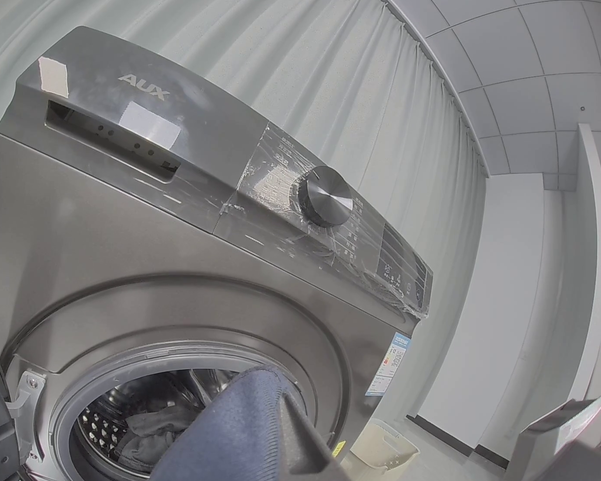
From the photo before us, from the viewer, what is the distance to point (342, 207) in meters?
0.225

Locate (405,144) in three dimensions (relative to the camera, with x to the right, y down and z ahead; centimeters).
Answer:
(61.5, -55.3, 123.7)

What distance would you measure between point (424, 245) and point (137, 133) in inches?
62.20

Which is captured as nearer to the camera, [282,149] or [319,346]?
[282,149]

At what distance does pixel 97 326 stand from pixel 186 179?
0.465 feet

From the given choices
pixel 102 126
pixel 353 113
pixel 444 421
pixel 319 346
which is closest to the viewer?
pixel 102 126

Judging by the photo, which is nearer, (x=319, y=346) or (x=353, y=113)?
(x=319, y=346)

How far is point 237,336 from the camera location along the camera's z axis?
19.8cm

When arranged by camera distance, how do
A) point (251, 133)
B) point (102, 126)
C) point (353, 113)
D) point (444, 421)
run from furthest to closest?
1. point (444, 421)
2. point (353, 113)
3. point (251, 133)
4. point (102, 126)

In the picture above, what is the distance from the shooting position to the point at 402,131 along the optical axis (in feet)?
4.002

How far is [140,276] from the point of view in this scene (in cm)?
14.4

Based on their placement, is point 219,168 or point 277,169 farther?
point 277,169

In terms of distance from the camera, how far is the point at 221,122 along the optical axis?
0.172 m

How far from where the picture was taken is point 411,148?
127.7 centimetres

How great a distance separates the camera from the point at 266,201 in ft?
0.618

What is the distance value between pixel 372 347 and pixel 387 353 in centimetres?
4.9

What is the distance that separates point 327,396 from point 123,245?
0.996 feet

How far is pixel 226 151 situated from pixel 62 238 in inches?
5.72

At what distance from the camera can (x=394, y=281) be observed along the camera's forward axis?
0.981 feet

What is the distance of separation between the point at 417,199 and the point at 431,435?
7.073 ft

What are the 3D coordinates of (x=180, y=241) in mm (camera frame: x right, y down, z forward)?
(-91, -1, 159)

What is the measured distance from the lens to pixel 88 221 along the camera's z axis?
0.120 meters

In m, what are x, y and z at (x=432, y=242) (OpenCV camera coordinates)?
(0.913, -0.007, 1.482)
